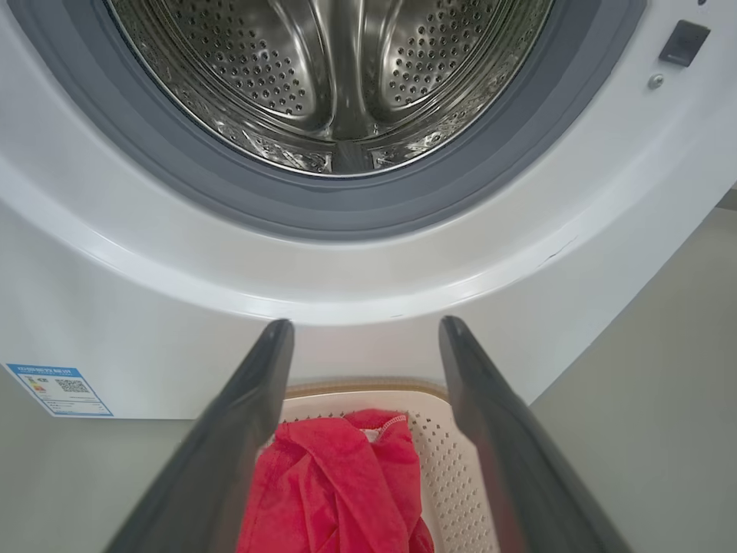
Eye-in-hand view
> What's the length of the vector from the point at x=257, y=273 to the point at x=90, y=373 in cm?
21.5 centimetres.
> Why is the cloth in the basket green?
The cloth in the basket is actually red, not green.
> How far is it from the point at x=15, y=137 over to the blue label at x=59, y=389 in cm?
27.7 centimetres.
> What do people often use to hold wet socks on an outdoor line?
Clothes pegs
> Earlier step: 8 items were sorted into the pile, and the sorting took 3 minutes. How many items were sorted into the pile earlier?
8 items were sorted into the pile.
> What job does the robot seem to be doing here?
Loading or unloading laundry
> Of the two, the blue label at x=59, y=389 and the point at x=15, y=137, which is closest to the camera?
The point at x=15, y=137.
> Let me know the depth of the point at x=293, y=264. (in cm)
31.8 centimetres.
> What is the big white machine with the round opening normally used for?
It is normally used for washing clothes.
